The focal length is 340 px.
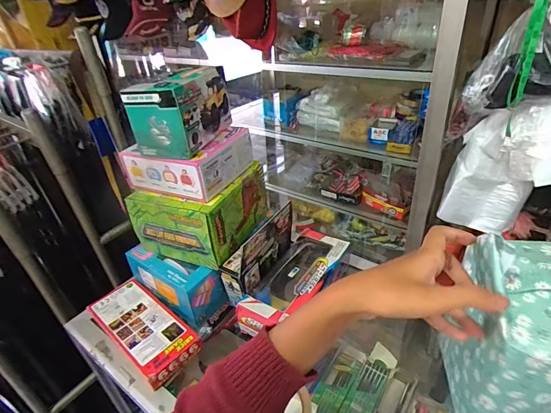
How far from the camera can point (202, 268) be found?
0.483m

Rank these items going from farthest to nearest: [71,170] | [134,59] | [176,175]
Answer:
[134,59], [71,170], [176,175]

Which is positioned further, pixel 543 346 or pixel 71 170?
pixel 71 170

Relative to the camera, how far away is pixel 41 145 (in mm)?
546

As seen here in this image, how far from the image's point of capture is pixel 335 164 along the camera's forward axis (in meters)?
1.272

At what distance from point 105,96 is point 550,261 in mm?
651

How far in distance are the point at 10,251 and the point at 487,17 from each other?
3.983 feet

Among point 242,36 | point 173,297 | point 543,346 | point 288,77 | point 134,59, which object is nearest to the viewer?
point 543,346

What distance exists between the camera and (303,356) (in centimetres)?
29.0

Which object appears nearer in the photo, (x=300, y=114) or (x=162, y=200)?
(x=162, y=200)

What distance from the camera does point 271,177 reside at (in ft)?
6.117

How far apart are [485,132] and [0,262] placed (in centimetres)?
100.6

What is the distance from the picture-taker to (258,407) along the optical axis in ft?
0.967

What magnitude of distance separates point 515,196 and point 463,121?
22.2 centimetres

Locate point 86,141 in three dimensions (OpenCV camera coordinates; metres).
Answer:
(-0.339, -0.117, 0.606)

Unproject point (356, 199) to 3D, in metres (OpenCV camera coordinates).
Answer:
(0.269, -0.023, 1.122)

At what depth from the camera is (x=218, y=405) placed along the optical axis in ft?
0.976

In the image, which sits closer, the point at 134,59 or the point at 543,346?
the point at 543,346

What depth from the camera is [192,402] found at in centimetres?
31.1

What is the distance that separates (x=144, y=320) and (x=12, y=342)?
0.445 meters

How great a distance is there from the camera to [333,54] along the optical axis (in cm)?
95.6

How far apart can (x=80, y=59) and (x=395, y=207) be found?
2.903 ft

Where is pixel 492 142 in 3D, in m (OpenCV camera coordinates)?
(0.498, -0.146, 0.774)
